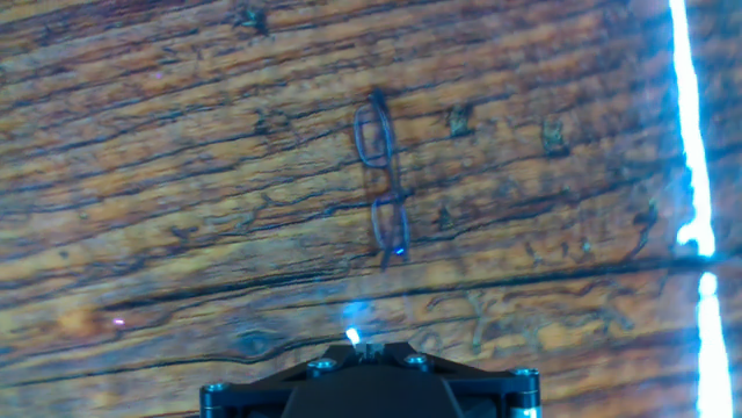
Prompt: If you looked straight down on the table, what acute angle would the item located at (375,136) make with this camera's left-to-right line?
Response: 79 deg

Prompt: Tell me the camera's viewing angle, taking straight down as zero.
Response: 4 deg

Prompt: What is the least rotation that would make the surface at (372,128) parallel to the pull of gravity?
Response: 89 deg

